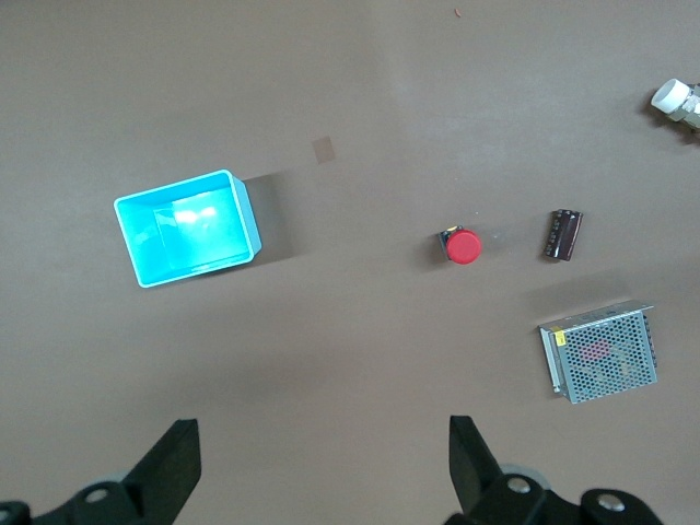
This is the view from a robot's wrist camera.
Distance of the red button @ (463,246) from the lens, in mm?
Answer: 470mm
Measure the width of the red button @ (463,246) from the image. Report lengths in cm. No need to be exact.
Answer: 4cm
